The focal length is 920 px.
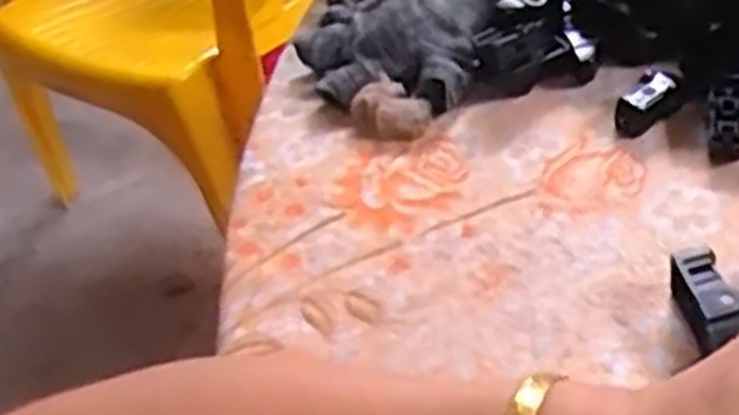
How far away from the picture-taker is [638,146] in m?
0.430

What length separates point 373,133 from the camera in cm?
46.9

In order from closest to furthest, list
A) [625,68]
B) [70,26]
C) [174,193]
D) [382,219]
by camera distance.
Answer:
[382,219] → [625,68] → [70,26] → [174,193]

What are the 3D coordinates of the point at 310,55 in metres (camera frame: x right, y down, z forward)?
(-0.032, -0.084, 0.515)

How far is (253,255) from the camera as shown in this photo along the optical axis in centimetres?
42.9

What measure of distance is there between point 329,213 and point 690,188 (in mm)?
168

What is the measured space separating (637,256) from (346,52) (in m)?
0.203

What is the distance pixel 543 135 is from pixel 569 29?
0.073 m

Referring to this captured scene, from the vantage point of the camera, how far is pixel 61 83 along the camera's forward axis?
127.1 cm

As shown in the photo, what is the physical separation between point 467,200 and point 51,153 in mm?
1225

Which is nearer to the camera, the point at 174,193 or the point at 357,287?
the point at 357,287

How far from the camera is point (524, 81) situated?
0.470 m

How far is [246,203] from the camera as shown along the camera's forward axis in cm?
45.7

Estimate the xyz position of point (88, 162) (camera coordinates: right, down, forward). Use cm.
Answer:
(-50.6, -8.8, 180.2)

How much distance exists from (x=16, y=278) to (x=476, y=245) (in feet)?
4.182

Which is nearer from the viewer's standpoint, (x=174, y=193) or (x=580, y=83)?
(x=580, y=83)

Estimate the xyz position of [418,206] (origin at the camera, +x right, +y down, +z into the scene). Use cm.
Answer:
(2.4, -0.1, 43.2)

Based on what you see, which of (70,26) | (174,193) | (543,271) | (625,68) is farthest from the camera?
(174,193)

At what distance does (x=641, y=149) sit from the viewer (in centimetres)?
42.9

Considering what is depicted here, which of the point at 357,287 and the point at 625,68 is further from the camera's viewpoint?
the point at 625,68

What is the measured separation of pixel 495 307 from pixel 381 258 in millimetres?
58

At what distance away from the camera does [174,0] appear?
4.726ft

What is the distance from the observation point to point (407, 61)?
1.593ft
